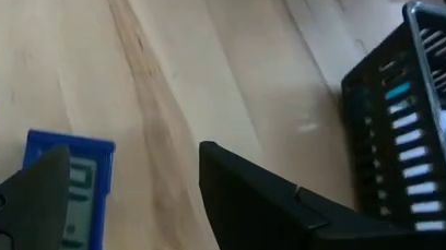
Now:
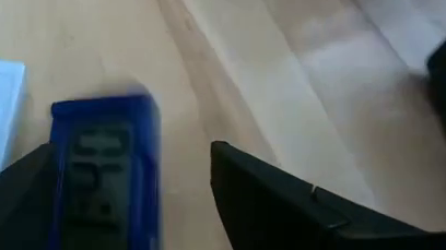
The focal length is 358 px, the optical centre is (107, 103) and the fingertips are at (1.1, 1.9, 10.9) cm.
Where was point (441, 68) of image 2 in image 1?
[353, 88]
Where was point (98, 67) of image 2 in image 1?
[55, 86]
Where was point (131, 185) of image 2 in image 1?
[93, 211]
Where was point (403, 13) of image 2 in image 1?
[332, 32]
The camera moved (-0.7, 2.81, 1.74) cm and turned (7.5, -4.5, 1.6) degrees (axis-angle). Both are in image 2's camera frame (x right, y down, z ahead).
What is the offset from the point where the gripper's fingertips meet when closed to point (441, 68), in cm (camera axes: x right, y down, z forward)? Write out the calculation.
In image 1: (353, 88)
Lens distortion: small
Without the rotation = (353, 88) rotated by (-7.5, 4.5, -1.6) degrees = (397, 128)
Parallax in y = 128 − 68 = 60 px
Pixels from centre = 128 − 103 = 25 px
Depth = (focal length × move down − pixels from centre × move ahead) ÷ parallax = (358 × 2.81 − 25 × 1.74) ÷ 60 = (1005.98 − 43.5) ÷ 60 = 962.48 ÷ 60 = 16.0 cm
Right of the camera ≈ 15.1 cm
Down from the camera ≈ -1.6 cm
Offset = (right, down, depth) − fingertips = (15.1, -1.6, 16.0) − (1.1, 1.9, 10.9) = (14.0, -3.5, 5.1) cm
Would closing now pinch that exact spot? no
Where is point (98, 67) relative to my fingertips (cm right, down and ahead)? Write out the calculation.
In image 1: (55, 86)
Lens distortion: small
Without the rotation = (55, 86) rotated by (-7.5, 4.5, -1.6) degrees = (84, 134)
Parallax in y = 134 − 67 = 67 px
Pixels from centre = 134 − 103 = 31 px
Depth = (focal length × move down − pixels from centre × move ahead) ÷ parallax = (358 × 2.81 − 31 × 1.74) ÷ 67 = (1005.98 − 53.94) ÷ 67 = 952.04 ÷ 67 = 14.2 cm
Right of the camera = (x − centre x) × depth ÷ focal length = (98 − 107) × 14.2 ÷ 358 = -0.4 cm
Down from the camera = (y − centre y) × depth ÷ focal length = (67 − 103) × 14.2 ÷ 358 = -1.4 cm
Offset = (right, down, depth) − fingertips = (-0.4, -1.4, 14.2) − (1.1, 1.9, 10.9) = (-1.5, -3.3, 3.3) cm
Would closing now pinch that exact spot? no
